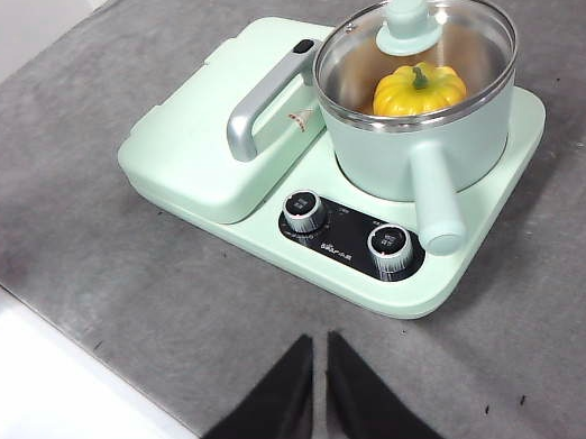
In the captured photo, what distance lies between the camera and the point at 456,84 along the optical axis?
16.53 inches

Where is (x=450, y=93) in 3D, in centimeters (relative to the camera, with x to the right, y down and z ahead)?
(13.0, -10.4, 41.6)

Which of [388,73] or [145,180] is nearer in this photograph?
[388,73]

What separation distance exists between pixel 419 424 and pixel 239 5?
836mm

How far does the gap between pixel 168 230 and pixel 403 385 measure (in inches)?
11.79

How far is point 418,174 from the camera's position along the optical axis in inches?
14.26

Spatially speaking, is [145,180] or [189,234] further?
[189,234]

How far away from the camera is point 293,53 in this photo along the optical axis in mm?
471

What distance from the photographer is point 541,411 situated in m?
0.34

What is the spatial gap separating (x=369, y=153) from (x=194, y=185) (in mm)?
162

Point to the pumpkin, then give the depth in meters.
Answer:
(420, 90), 0.425 meters

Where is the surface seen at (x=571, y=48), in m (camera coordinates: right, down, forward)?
(0.312, -0.191, 0.558)

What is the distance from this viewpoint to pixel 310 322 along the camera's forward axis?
17.21 inches

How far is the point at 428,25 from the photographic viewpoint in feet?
1.21

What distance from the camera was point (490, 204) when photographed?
15.66 inches

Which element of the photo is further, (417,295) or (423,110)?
(423,110)

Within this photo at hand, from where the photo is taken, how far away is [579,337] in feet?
1.21

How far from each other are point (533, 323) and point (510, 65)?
0.639ft
